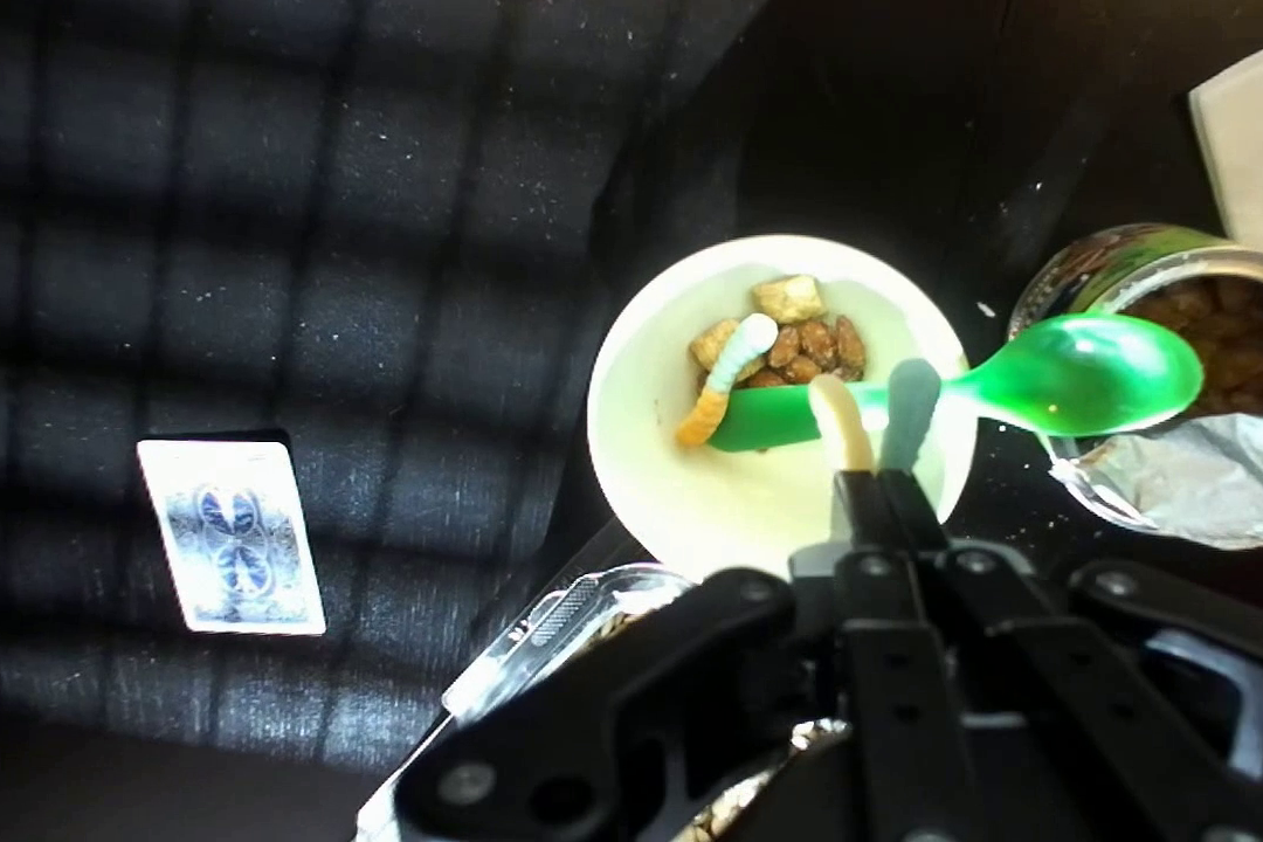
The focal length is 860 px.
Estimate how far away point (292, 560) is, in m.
0.363
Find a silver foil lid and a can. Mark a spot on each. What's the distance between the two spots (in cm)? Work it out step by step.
Silver foil lid: at (1222, 481), depth ≈ 23.5 cm
Can: at (1119, 264), depth ≈ 24.7 cm
Difference across the image ≈ 6.5 cm
Depth difference = 24.7 - 23.5 = 1.2 cm
Straight-line distance = √(difference across the image² + depth difference²) = √(6.5² + 1.2²) = 6.6 cm
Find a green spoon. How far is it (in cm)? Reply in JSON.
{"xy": [1092, 375], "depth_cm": 21.9}
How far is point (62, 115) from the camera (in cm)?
30.8
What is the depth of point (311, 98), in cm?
29.7
